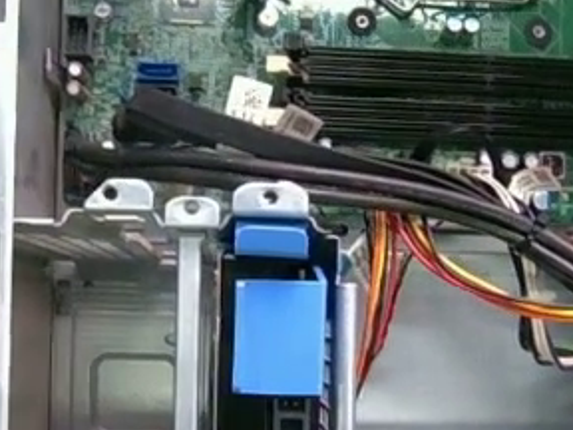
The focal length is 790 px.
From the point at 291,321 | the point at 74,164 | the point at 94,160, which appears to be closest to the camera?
the point at 291,321

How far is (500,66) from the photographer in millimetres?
333

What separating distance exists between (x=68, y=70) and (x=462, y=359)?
0.202m

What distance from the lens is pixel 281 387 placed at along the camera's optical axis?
0.576 ft

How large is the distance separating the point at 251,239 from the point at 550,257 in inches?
5.12

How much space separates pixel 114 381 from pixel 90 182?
0.273ft

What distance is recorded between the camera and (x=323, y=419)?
184 mm

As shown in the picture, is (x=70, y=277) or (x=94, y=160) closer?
(x=94, y=160)

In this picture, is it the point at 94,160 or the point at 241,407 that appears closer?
the point at 241,407

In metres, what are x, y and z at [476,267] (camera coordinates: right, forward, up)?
(0.083, 0.343, -0.023)

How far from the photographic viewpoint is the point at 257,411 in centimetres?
17.9

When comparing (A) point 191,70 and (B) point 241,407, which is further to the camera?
(A) point 191,70

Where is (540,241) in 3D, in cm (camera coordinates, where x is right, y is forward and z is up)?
(8.5, 26.5, -0.9)

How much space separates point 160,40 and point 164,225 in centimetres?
16.5

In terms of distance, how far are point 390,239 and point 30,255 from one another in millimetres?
131

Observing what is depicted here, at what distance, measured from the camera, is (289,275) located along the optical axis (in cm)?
18.3

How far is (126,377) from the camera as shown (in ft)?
1.060

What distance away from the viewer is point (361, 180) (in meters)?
0.257

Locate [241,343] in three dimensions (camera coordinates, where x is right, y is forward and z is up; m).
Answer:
(-0.010, 0.176, -0.029)

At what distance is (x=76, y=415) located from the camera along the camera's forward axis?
319mm

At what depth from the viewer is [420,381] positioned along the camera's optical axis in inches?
13.17

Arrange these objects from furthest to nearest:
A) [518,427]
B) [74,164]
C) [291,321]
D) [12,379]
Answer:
[518,427] → [74,164] → [12,379] → [291,321]

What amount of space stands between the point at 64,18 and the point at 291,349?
20.2 cm
